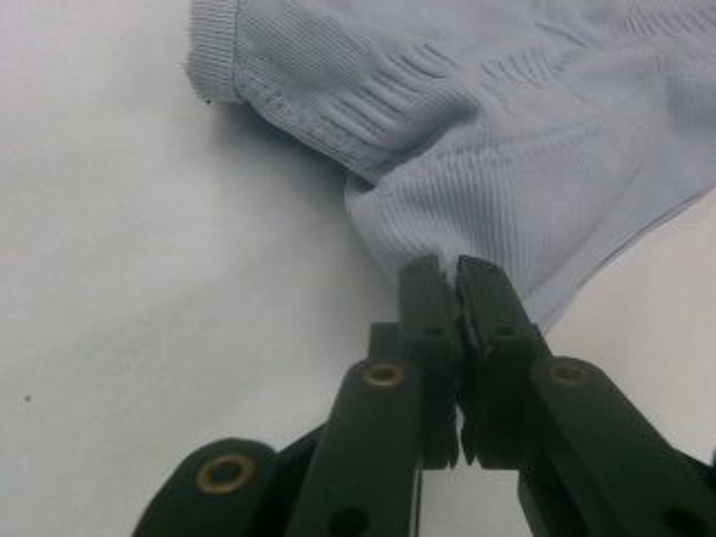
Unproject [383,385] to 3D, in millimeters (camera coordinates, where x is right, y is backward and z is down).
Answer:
(4, -70, 17)

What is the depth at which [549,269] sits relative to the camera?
0.15m

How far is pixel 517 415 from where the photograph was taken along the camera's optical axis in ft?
0.25

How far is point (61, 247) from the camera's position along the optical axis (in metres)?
0.14

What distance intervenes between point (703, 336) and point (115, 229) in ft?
0.70

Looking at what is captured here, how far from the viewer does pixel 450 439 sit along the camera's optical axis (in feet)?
0.27

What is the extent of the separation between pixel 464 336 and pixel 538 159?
0.241 feet

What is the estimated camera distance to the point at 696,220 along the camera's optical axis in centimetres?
20.6

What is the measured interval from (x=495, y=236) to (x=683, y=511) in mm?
83

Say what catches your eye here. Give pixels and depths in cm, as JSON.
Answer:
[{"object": "ribbed fabric", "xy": [506, 135], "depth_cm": 13.1}]

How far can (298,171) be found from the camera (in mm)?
163

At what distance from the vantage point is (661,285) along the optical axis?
185mm

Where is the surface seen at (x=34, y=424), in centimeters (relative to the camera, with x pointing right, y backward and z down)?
(-7.4, -11.9, 3.6)

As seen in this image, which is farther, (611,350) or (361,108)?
(611,350)

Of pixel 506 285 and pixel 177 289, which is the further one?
pixel 177 289

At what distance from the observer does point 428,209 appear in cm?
11.9

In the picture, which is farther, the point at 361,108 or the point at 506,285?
the point at 361,108
